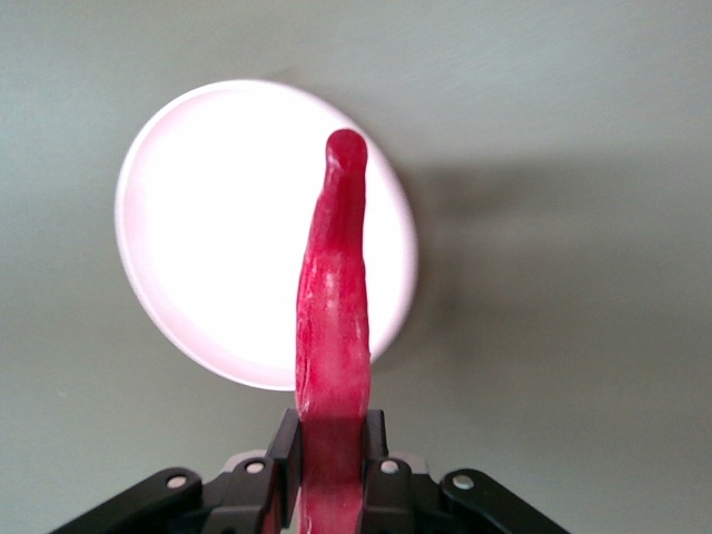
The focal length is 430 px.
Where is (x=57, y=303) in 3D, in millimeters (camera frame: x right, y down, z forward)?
(-259, 27, 367)

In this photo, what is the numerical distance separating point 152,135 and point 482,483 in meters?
0.257

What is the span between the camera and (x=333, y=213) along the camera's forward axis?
0.438 ft

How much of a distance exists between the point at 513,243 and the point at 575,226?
3.5 centimetres

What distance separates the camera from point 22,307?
1.244ft

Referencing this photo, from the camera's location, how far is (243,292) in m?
0.304

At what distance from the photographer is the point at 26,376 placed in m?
0.411

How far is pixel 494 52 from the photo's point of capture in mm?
225

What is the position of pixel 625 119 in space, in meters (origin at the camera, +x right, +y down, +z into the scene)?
(0.137, -0.079, 0.220)

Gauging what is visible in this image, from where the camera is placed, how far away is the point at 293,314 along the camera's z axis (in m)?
0.301

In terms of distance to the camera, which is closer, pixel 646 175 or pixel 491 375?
pixel 646 175

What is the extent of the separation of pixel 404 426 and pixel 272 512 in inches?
9.05

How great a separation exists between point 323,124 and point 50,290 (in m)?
0.287

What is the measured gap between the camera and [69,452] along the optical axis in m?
0.435

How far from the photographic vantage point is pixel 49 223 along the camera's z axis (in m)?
0.338

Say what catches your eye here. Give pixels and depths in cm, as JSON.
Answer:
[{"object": "red chili pepper", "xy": [332, 323], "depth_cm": 13.7}]

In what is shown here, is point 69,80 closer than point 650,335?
No

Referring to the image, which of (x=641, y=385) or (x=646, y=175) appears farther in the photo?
(x=641, y=385)
